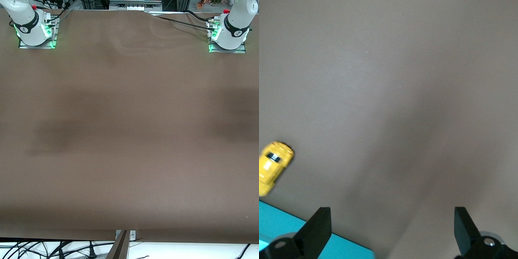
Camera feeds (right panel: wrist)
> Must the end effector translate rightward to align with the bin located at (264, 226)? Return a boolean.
false
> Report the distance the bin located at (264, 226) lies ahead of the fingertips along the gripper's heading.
The approach depth from the fingertips to the bin located at (264, 226) is about 0.176 metres.
